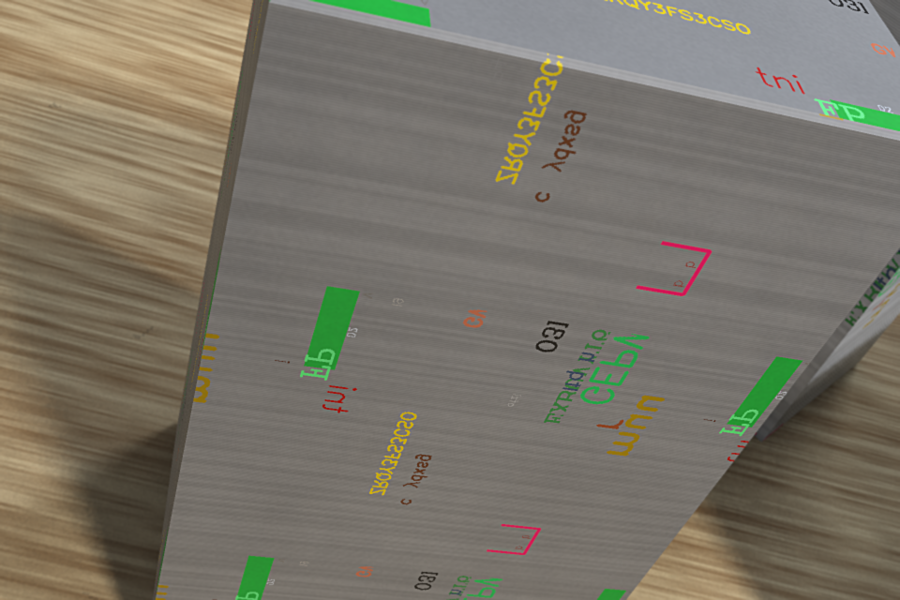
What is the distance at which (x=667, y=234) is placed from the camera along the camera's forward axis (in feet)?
0.473

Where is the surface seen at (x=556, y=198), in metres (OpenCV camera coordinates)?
(0.014, -0.013, 0.138)

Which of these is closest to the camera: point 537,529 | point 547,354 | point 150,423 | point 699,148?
point 699,148

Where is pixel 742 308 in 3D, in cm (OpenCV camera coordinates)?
(4.3, 0.1, 15.6)

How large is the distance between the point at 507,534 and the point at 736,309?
0.064 meters

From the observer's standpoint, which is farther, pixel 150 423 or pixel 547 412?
pixel 150 423

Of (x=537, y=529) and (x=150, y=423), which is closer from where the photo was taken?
(x=537, y=529)

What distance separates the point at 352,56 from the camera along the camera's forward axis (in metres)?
0.121

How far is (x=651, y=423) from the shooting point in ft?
0.570

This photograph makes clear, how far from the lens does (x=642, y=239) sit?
14.5cm

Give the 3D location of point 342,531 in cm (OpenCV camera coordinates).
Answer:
(-1.9, 4.1, 19.0)

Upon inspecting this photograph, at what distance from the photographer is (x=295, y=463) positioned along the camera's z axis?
0.175 metres

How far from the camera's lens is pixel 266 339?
0.504 feet

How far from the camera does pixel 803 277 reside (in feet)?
0.498

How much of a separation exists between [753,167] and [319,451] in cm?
8.1

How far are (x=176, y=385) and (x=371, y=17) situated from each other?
170 millimetres

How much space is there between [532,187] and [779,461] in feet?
0.669

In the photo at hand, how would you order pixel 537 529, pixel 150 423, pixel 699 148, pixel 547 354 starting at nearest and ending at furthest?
pixel 699 148, pixel 547 354, pixel 537 529, pixel 150 423

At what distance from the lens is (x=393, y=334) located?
15.5cm

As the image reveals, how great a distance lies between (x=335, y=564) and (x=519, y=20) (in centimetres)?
11.2

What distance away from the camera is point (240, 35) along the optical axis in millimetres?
387

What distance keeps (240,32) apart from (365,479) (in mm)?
252

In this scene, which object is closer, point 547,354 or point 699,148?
point 699,148
